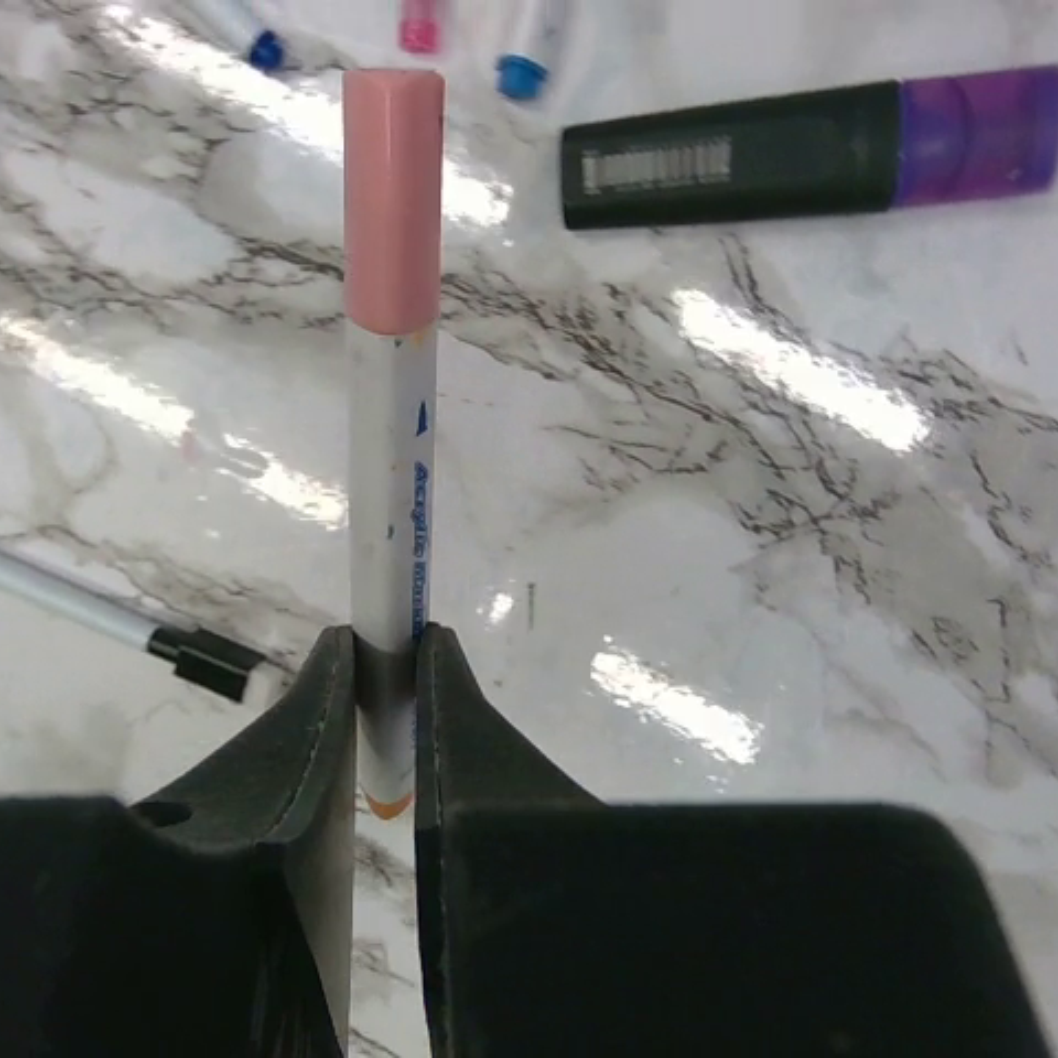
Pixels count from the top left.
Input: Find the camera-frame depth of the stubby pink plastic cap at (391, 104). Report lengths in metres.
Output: 0.098
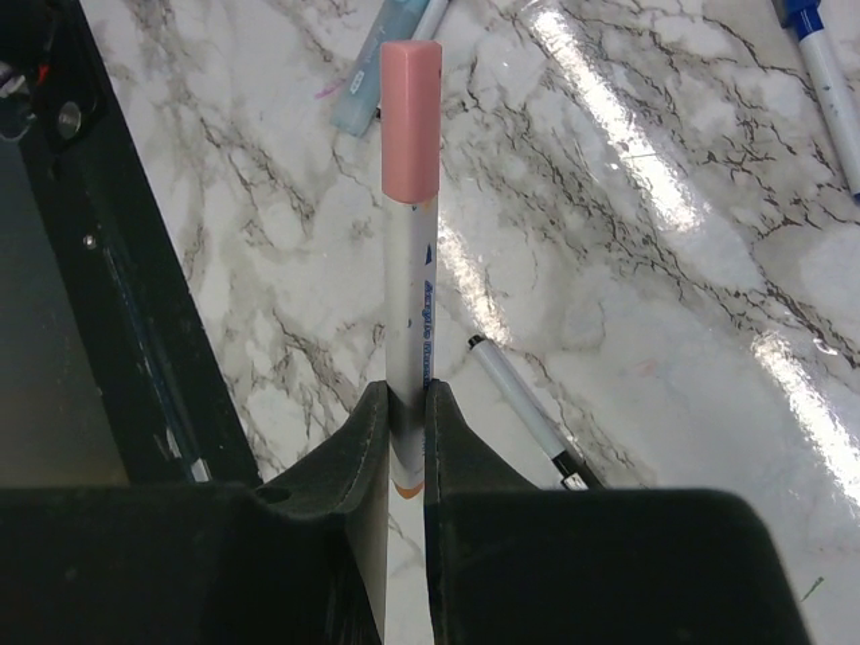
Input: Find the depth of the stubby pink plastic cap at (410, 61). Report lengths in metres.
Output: 0.098
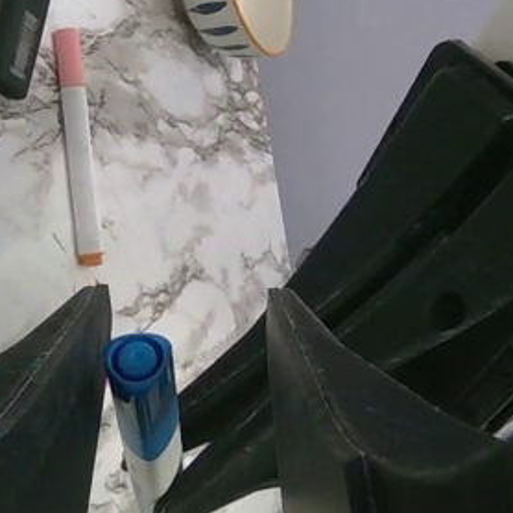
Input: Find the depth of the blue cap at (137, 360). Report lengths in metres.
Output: 0.129
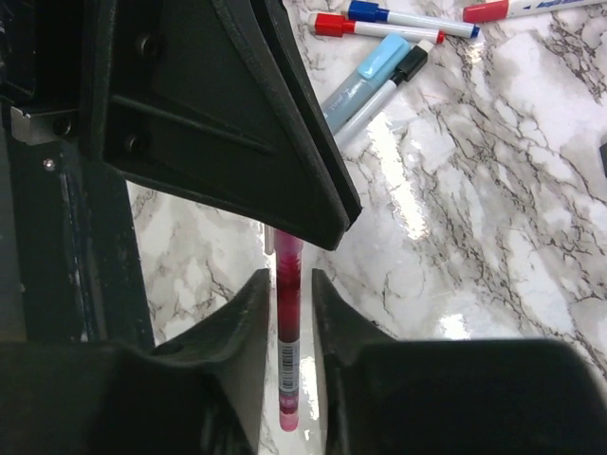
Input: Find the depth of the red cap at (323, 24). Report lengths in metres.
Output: 0.307
